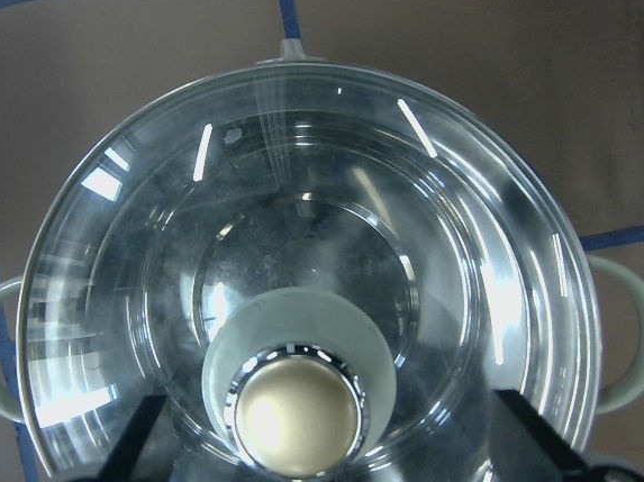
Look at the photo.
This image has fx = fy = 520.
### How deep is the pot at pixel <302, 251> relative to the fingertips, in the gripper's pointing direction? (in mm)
141 millimeters

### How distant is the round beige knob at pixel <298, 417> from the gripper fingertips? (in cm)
1.0 centimeters

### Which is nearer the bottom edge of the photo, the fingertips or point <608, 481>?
Point <608, 481>

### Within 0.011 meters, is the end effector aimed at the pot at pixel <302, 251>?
No

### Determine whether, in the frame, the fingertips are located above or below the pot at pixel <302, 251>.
Below

